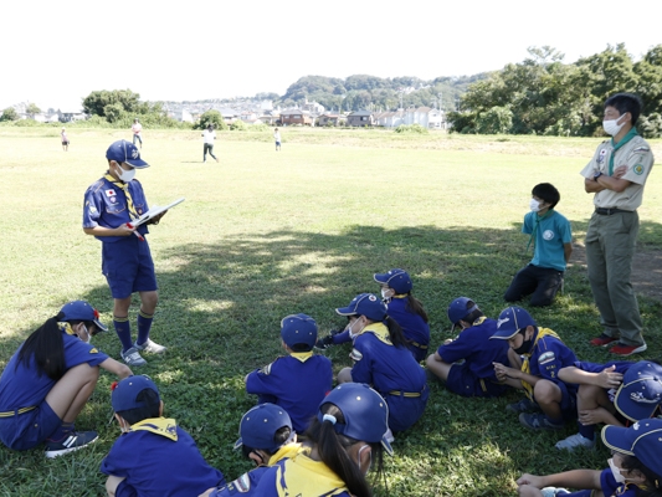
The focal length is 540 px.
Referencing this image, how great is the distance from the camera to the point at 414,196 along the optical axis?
1302 centimetres

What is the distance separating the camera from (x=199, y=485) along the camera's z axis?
249cm

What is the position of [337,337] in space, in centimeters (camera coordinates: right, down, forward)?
(5, 76, 457)

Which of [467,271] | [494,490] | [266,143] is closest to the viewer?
[494,490]

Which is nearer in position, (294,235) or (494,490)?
(494,490)

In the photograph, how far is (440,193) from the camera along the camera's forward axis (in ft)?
44.7

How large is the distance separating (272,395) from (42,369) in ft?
4.37

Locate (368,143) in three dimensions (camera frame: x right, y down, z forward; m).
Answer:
(2.33, -6.54, 33.39)

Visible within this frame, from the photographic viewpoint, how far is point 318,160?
22939mm

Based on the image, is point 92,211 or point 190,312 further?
point 190,312

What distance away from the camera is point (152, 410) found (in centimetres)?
261

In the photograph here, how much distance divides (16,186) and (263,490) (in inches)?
605

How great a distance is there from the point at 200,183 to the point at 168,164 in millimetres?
5893

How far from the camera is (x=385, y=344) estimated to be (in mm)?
3403

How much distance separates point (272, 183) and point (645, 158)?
12203mm

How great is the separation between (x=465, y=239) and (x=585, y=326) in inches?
140

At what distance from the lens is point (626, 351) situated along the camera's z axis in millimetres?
4400

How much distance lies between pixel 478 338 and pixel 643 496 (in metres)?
1.67

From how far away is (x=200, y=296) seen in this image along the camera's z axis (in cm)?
601

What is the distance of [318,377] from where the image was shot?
3204 millimetres

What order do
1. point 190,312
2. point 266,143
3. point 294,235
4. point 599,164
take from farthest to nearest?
point 266,143
point 294,235
point 190,312
point 599,164

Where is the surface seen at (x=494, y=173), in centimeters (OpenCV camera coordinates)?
(562, -258, 1827)

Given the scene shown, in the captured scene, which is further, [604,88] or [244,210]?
[604,88]
